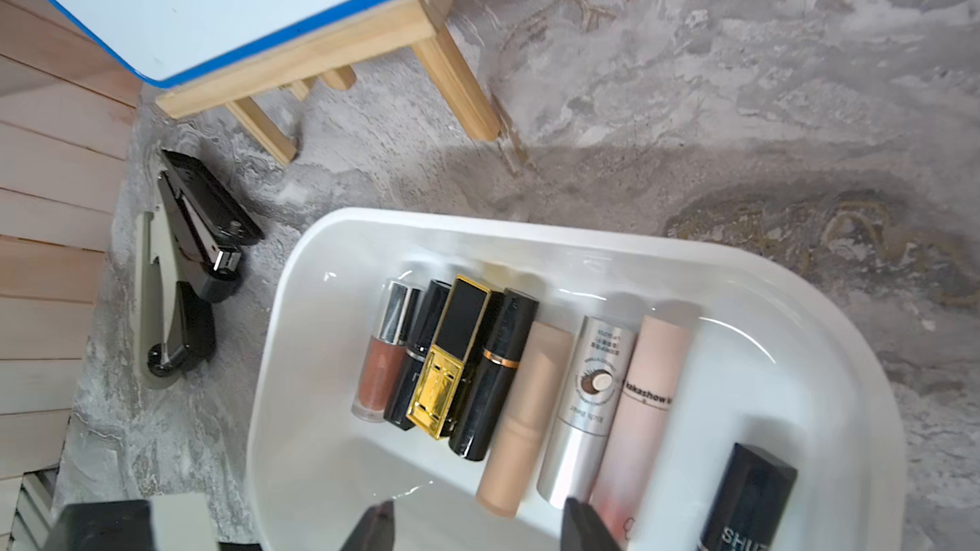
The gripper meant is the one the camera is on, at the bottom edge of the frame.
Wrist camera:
How far do I need to slide sideways to line up with the box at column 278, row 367? (in inches) Number only. Count right as positive.
Answer:
-4.2
Robot, how far forward along the gripper's pointing direction is the box from your fingertips? (in inches) Number only.
Answer:
4.9
Which way should I jog the tool to line it up with the black lipstick, left or right?
Answer:
right
How much does the wrist need to advance for the fingertips to be even with the black lipstick? (in inches) Number only.
Answer:
1.5
